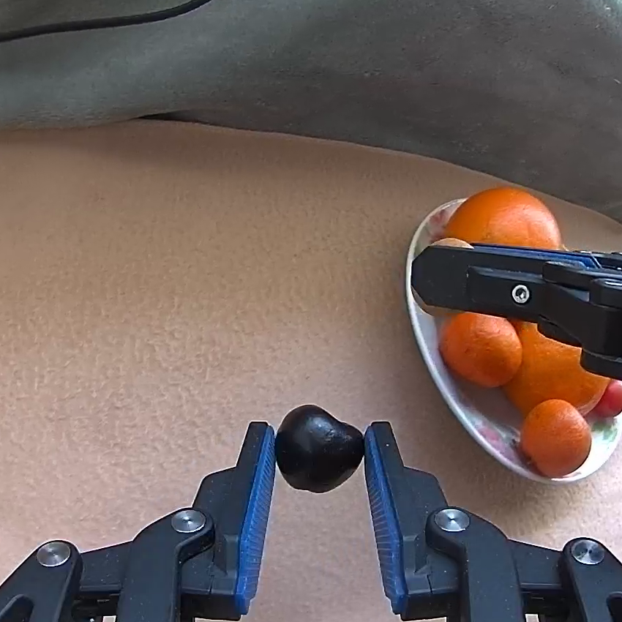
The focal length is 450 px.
Prompt: Give me the width of the small dark fruit @ (318,450), please. Use m.
Response: 0.02

Prompt: From the camera, how far is the small dark fruit @ (318,450), in m?
Response: 0.11

Prompt: How far does the camera sit from the tan blanket @ (36,309), in m?
Response: 0.17

